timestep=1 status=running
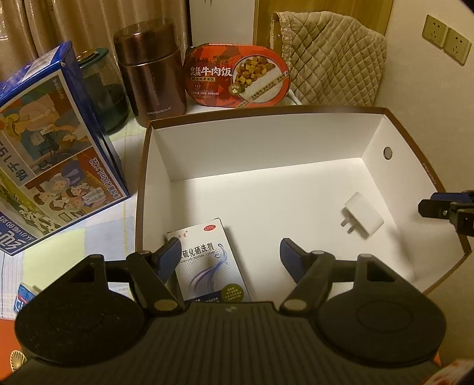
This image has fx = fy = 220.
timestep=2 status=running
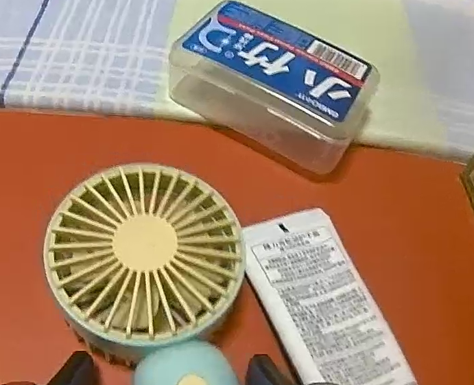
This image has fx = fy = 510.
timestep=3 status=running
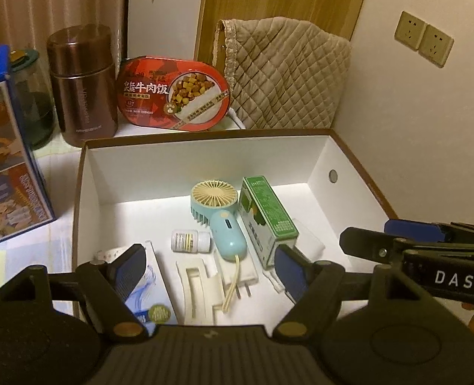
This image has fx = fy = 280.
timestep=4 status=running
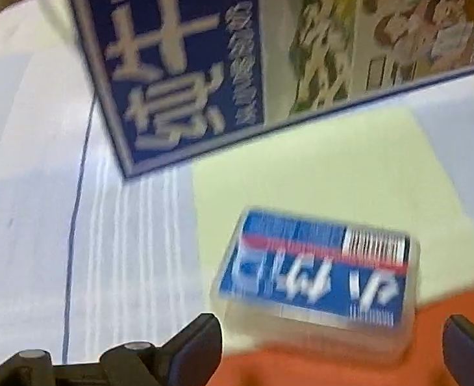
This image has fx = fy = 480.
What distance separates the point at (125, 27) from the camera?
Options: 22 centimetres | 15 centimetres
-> 22 centimetres
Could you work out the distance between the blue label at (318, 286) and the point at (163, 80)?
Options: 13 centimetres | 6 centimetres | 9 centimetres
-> 13 centimetres
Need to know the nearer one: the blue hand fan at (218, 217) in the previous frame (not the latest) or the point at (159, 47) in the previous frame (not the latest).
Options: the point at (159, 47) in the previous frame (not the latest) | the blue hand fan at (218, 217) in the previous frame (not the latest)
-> the blue hand fan at (218, 217) in the previous frame (not the latest)
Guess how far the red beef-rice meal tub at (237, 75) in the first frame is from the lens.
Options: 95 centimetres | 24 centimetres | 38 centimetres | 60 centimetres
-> 38 centimetres
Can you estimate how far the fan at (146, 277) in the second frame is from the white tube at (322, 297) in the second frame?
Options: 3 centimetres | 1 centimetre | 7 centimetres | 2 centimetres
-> 7 centimetres
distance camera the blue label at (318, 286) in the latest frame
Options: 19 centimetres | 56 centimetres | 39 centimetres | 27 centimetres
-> 19 centimetres
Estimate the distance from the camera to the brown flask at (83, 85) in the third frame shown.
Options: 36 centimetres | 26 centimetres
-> 36 centimetres
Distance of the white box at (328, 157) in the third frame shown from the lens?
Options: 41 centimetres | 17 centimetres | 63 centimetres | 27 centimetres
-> 41 centimetres
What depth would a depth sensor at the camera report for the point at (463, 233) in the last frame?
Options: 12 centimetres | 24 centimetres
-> 24 centimetres
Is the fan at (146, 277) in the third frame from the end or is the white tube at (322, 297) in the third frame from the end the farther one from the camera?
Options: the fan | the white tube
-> the white tube
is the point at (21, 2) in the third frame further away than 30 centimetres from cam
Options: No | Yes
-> Yes
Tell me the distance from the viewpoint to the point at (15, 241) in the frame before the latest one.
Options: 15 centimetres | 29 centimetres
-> 29 centimetres
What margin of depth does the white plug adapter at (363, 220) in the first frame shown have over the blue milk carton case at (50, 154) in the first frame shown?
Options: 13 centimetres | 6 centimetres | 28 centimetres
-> 6 centimetres
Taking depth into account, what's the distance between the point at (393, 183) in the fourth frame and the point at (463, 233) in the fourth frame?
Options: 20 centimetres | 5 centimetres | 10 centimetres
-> 5 centimetres
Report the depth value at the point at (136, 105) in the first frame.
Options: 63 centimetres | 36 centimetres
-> 36 centimetres
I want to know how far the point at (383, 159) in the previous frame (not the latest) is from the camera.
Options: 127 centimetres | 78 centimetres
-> 78 centimetres
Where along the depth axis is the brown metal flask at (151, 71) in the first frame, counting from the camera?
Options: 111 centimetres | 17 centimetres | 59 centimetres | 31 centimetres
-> 31 centimetres
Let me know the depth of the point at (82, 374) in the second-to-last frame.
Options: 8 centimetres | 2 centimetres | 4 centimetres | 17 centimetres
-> 4 centimetres
